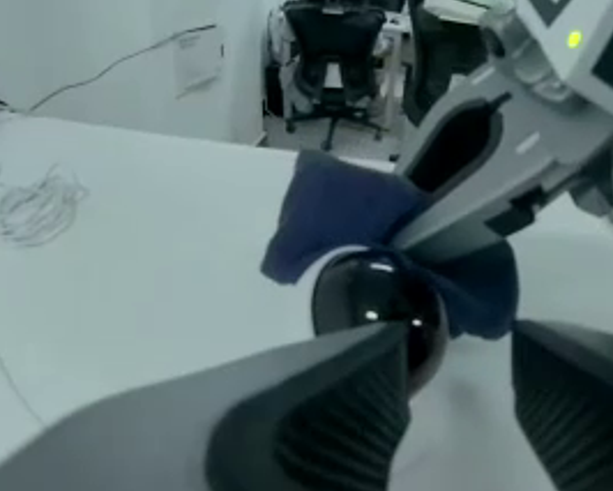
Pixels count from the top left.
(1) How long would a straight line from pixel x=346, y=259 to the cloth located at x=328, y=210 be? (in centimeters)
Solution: about 3.9 centimetres
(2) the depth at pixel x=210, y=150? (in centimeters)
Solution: about 45.6 centimetres
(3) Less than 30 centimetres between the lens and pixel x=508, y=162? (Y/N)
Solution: Y
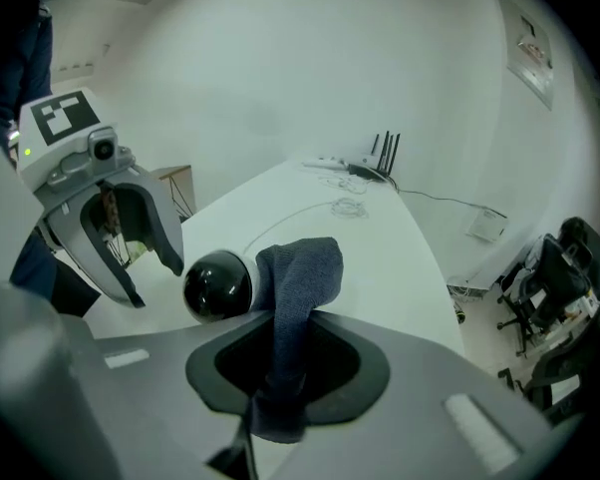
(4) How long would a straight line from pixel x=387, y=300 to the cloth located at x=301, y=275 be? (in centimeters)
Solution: about 17.5 centimetres
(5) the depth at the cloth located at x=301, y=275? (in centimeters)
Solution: about 10.1 centimetres
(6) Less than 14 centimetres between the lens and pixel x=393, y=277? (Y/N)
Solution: N
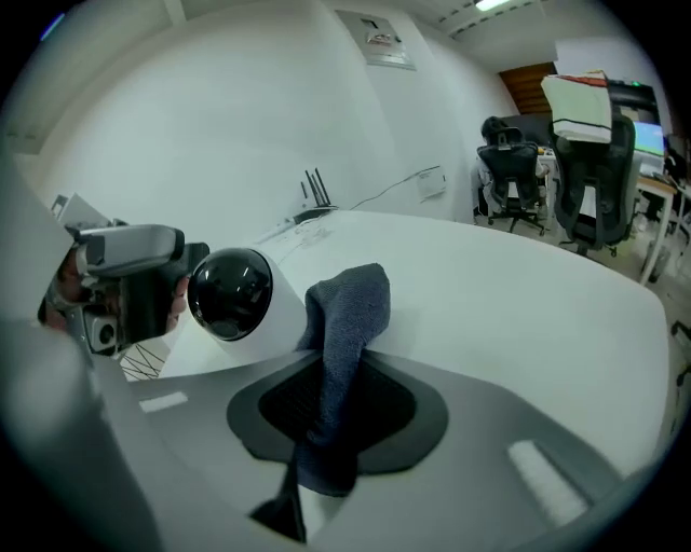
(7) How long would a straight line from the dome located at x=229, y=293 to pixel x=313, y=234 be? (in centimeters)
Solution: about 44.0 centimetres
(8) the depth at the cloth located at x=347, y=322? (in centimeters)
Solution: about 9.7 centimetres
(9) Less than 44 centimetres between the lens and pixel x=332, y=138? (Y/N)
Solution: N
